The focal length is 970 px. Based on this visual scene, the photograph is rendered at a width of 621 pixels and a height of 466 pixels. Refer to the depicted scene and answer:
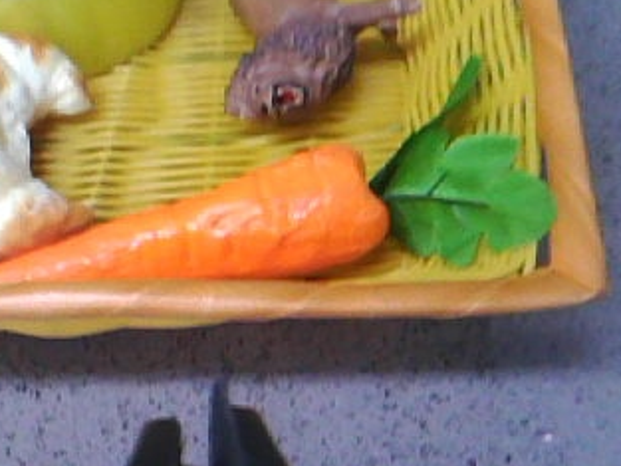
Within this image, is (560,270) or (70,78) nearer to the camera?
(560,270)

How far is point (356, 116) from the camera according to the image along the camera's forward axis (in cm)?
37.6

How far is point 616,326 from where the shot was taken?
0.346 metres

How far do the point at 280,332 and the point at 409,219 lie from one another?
58mm

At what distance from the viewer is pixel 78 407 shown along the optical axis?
1.034 ft

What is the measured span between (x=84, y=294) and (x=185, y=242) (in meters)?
0.052

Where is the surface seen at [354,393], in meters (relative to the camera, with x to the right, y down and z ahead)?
(0.014, 0.052, 0.324)

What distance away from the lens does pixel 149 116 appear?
0.375 metres

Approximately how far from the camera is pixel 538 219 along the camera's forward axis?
29.2 centimetres

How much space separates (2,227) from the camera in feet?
0.992

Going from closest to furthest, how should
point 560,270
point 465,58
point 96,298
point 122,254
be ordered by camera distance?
1. point 96,298
2. point 560,270
3. point 122,254
4. point 465,58

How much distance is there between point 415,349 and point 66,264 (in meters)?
0.120

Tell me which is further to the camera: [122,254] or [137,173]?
[137,173]

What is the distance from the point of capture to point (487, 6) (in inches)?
13.93

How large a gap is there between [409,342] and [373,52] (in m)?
0.125

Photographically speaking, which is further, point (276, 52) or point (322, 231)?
point (276, 52)

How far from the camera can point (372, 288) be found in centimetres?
26.8

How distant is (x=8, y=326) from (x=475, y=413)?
0.150m

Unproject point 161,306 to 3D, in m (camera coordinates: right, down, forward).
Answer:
(-0.040, 0.020, 0.259)

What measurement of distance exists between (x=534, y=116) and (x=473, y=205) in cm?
3.3

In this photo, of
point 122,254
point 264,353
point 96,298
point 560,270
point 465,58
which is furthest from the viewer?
point 465,58

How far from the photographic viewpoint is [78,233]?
1.050ft

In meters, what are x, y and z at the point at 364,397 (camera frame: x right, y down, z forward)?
(0.017, 0.054, 0.324)
